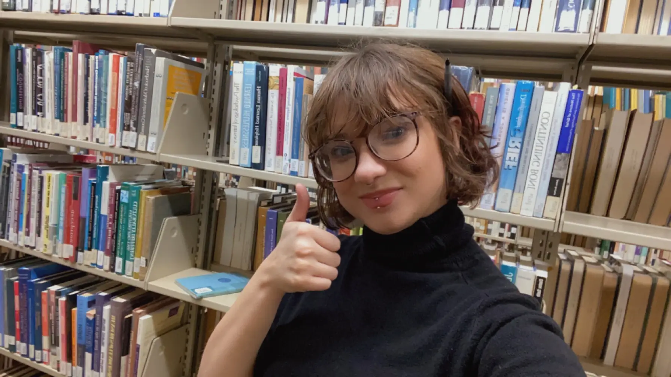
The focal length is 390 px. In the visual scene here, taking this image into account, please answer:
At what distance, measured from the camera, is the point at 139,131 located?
132 cm

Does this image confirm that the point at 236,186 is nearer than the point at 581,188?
No

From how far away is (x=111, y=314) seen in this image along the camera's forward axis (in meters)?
1.41

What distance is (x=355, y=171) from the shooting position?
2.22 ft

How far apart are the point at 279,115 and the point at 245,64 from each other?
0.19 metres

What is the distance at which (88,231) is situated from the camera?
1.44m

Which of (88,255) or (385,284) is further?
(88,255)

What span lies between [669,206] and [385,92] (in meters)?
0.86

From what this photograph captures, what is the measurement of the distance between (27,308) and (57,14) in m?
1.14

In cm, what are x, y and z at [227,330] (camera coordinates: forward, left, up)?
(75, 21, -27)

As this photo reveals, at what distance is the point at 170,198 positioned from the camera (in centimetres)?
140

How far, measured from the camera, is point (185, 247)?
4.67 ft

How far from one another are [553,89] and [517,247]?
2.94 ft

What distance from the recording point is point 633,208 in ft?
3.36

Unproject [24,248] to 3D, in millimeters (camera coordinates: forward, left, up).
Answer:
(1547, 1242, -238)

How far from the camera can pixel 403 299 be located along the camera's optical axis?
2.17 feet

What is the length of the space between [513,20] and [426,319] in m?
0.83

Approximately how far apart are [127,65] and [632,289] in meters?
1.72

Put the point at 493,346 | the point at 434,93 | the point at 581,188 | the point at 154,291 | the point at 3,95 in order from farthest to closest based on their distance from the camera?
the point at 3,95, the point at 154,291, the point at 581,188, the point at 434,93, the point at 493,346

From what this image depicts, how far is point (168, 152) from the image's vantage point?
1290 millimetres

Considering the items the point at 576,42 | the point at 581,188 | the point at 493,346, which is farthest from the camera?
the point at 581,188

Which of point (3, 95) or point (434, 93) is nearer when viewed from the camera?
point (434, 93)

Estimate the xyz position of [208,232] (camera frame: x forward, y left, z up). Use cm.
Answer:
(150, 49, -17)
